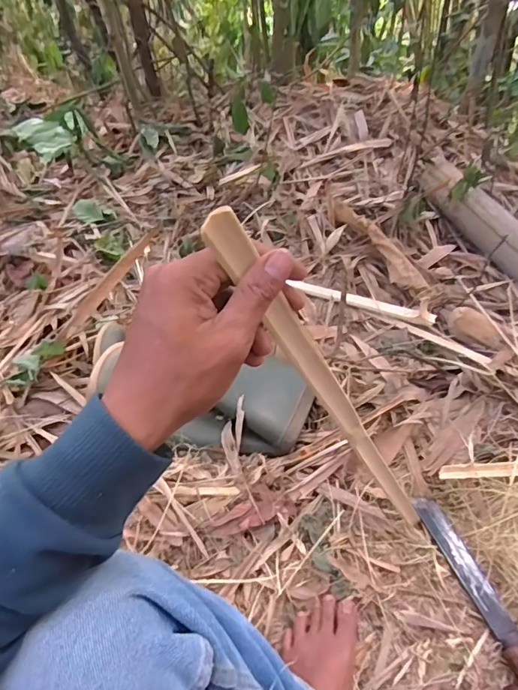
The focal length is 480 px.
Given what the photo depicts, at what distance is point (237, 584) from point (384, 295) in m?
0.621

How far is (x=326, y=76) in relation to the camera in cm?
151.8

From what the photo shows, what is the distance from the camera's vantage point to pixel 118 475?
0.245 m

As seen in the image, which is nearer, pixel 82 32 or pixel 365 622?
pixel 365 622

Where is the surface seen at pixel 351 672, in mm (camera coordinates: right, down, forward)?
(111, 392, 573)

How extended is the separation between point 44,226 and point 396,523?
3.307 feet

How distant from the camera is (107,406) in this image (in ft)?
0.814

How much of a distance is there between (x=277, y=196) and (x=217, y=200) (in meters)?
0.144

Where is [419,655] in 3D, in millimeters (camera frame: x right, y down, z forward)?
(203, 394, 606)

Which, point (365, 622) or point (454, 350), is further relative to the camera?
point (454, 350)

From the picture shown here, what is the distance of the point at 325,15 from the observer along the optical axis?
1.882 metres

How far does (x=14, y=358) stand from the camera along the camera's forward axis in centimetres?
92.5

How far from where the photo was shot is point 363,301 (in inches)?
37.83

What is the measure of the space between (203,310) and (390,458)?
0.608 metres

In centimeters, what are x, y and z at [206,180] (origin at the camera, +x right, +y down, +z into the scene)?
(-13.3, -41.4, 120.1)

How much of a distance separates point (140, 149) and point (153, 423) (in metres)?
1.303

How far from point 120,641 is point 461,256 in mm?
1027

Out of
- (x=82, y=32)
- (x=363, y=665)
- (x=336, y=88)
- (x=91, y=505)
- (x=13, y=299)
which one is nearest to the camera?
(x=91, y=505)

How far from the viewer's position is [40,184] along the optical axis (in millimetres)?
1420

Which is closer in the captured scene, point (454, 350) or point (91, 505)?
point (91, 505)

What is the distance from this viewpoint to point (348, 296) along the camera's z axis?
96.7 centimetres

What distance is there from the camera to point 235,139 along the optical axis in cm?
131.8

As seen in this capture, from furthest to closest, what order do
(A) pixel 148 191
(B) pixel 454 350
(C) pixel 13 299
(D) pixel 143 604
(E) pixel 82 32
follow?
(E) pixel 82 32 → (A) pixel 148 191 → (C) pixel 13 299 → (B) pixel 454 350 → (D) pixel 143 604
